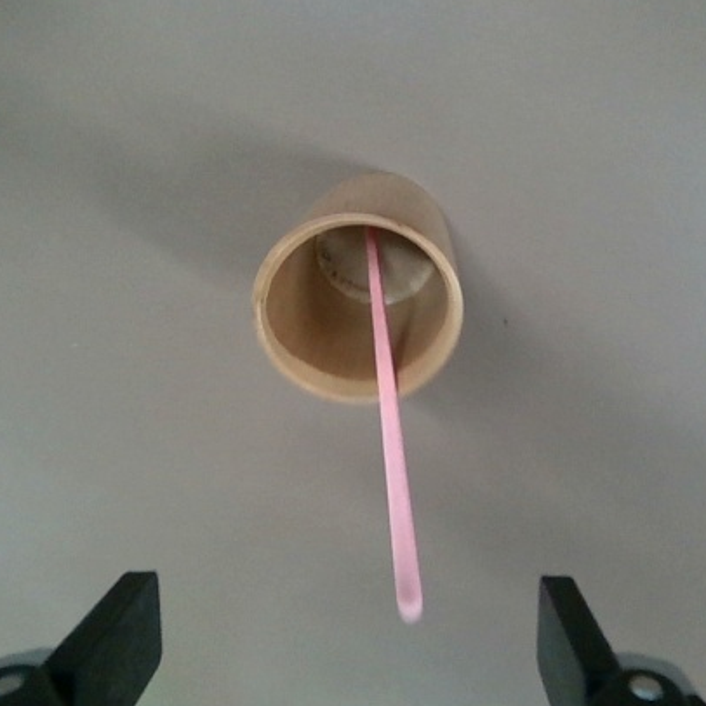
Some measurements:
Give me the range from the camera to the chopstick. Measure in centimeters. A rough figure will do.
The camera is 26 centimeters from the chopstick.
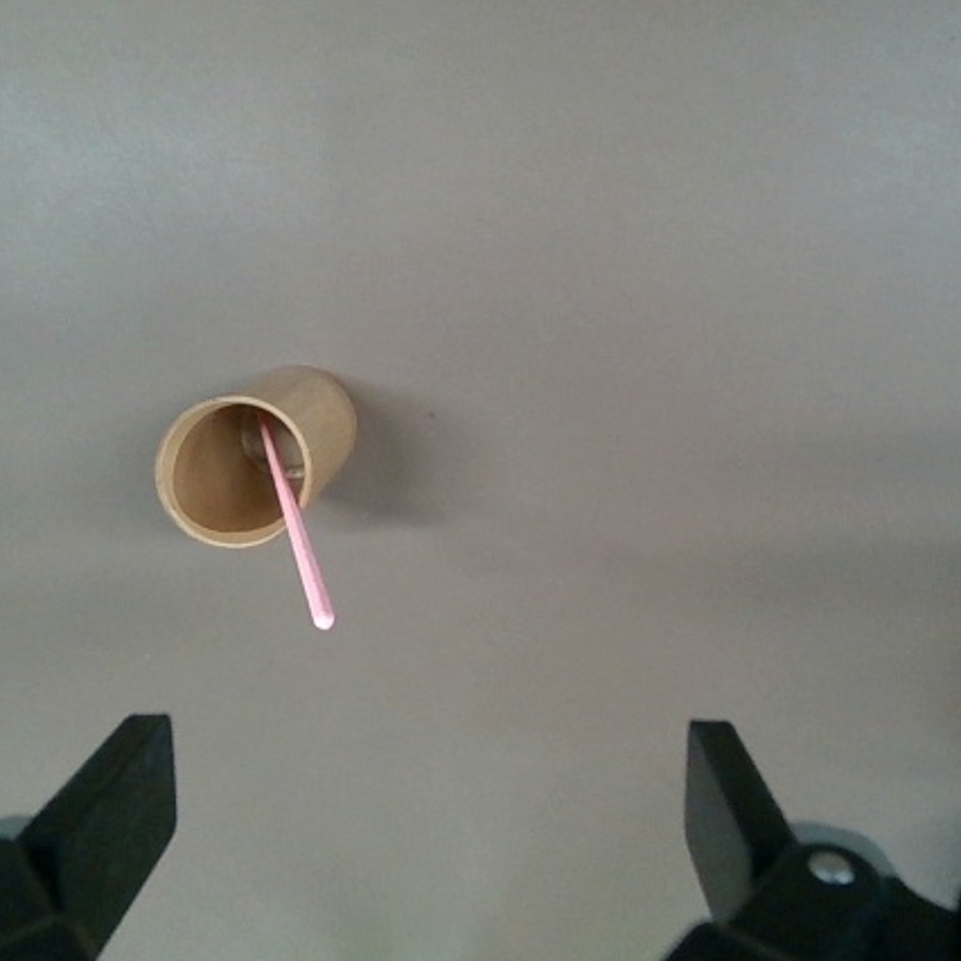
Give me the range from the camera to the brown cup at pixel 303,434. Measure in centimeters. A rough figure will do.
The camera is 45 centimeters from the brown cup at pixel 303,434.
